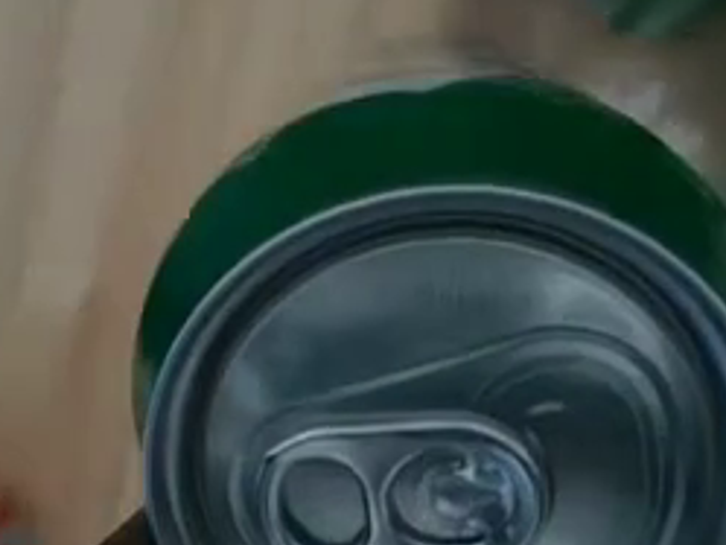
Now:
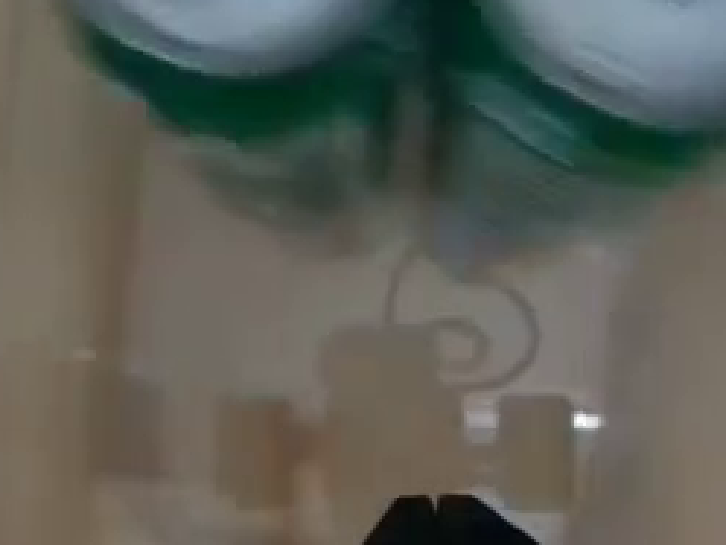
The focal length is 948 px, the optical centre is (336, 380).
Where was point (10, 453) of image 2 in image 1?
hidden
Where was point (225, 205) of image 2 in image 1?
hidden
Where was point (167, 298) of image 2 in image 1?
hidden
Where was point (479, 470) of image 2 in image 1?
hidden
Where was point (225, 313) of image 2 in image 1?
hidden
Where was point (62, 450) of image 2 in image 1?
hidden
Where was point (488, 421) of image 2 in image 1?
out of view
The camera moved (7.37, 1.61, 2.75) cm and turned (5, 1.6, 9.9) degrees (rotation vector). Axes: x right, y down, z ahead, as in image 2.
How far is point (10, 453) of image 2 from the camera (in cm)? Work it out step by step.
Same point in image 1: hidden, so can't triangulate
Estimated depth ≈ 27.7 cm
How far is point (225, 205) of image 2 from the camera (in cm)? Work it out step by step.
Same point in image 1: hidden, so can't triangulate
Estimated depth ≈ 27.2 cm
